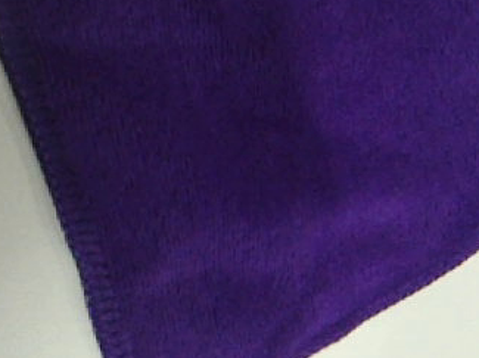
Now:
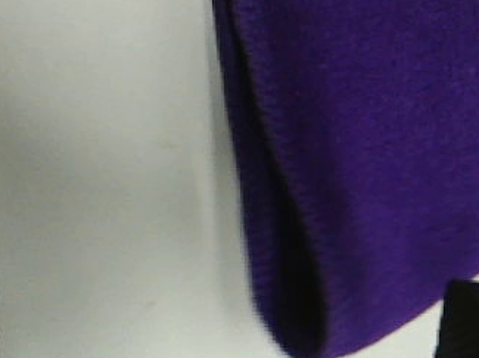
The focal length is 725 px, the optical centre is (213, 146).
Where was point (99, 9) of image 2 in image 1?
out of view
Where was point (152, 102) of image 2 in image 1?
out of view
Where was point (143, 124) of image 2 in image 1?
out of view
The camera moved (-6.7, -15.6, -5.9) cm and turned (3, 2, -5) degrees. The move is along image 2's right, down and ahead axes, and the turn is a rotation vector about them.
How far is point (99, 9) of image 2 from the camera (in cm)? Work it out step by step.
Match in image 1: out of view, so can't triangulate
Estimated depth: about 13.1 cm
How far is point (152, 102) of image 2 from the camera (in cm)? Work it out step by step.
Match in image 1: out of view, so can't triangulate
Estimated depth: about 13.9 cm
